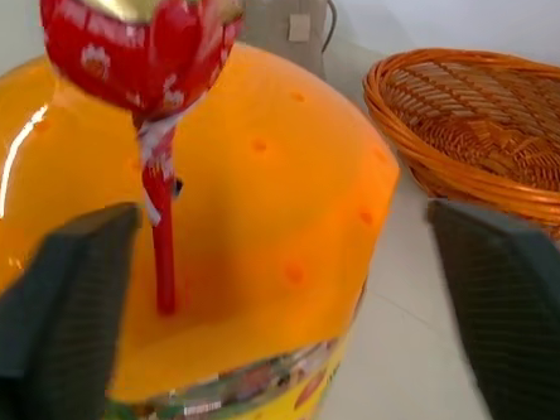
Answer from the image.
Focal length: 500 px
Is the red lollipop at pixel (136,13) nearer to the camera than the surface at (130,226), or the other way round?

The red lollipop at pixel (136,13)

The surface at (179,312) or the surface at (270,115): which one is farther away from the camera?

The surface at (270,115)

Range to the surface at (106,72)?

Roughly 2.9 in

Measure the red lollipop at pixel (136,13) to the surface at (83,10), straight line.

Roughly 0.3 in

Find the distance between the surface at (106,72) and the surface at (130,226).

Roughly 1.2 in

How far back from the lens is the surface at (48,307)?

Roughly 2.5 in

